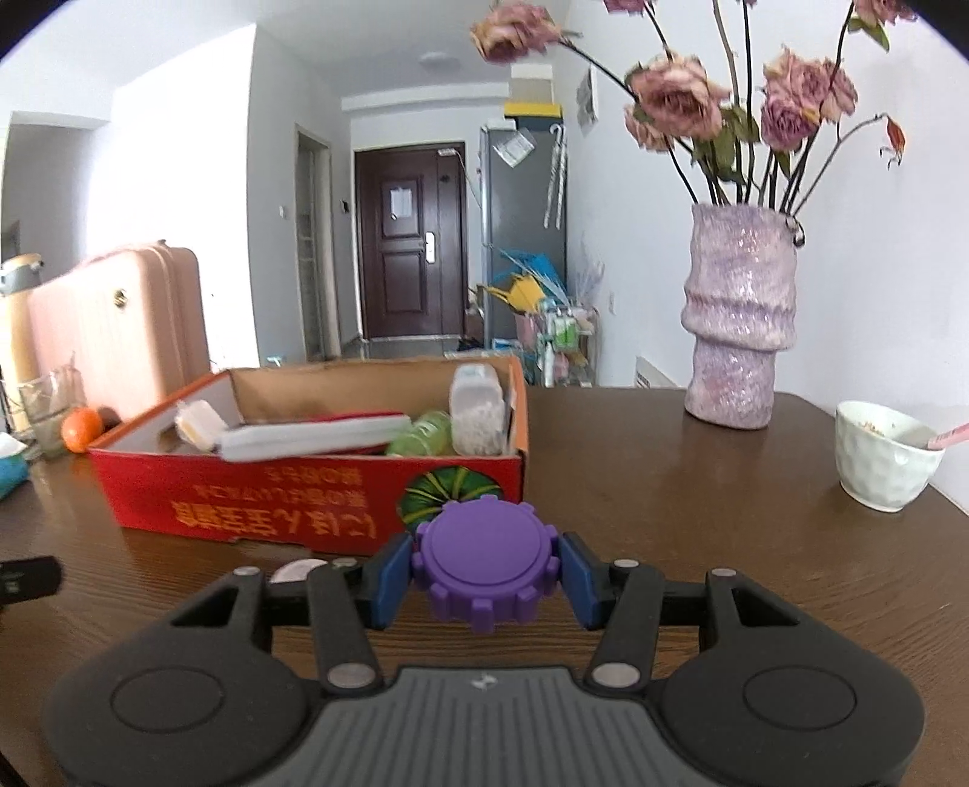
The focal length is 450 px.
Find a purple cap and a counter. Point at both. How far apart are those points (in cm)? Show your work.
Purple cap: at (485, 560), depth ≈ 13.2 cm
Counter: at (697, 485), depth ≈ 33.9 cm
Difference across the image ≈ 17.3 cm
Depth difference = 33.9 − 13.2 = 20.7 cm
Distance = √(difference across the image² + depth difference²) = √(17.3² + 20.7²) = 27.0 cm
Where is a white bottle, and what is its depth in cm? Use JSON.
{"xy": [477, 403], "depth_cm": 37.6}
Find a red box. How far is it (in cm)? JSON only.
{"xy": [243, 491], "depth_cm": 24.5}
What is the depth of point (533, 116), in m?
2.468
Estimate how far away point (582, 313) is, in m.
1.916
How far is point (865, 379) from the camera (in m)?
0.423
